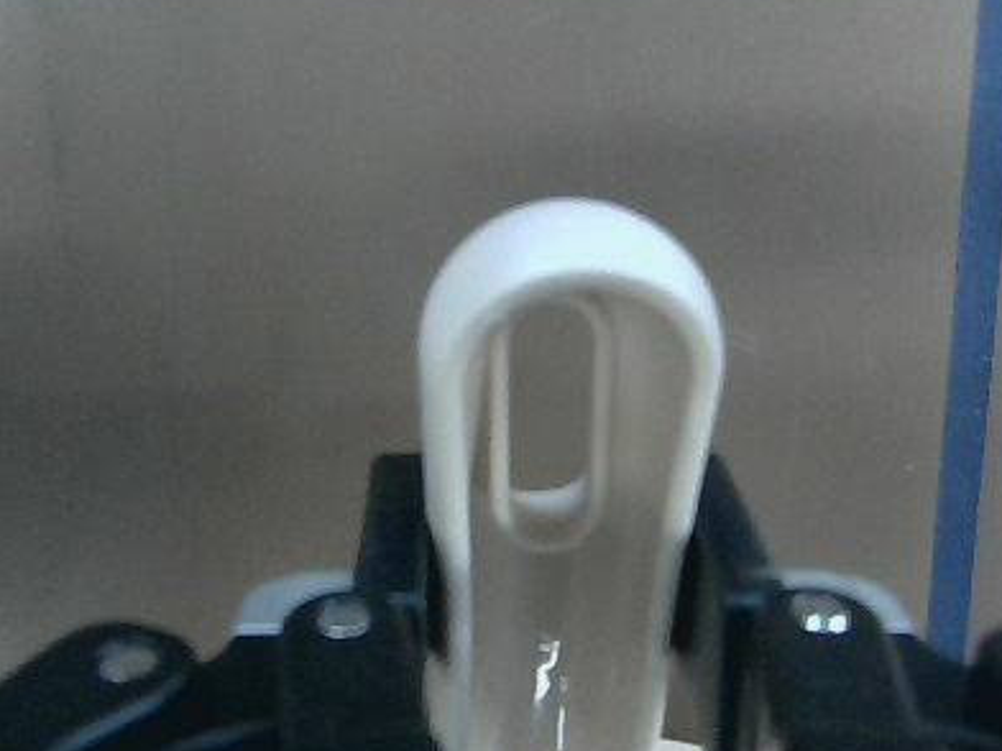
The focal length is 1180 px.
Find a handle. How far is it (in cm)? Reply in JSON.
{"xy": [558, 573], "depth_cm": 15.6}
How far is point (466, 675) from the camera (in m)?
0.142
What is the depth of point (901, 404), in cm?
24.4
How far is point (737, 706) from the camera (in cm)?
11.9
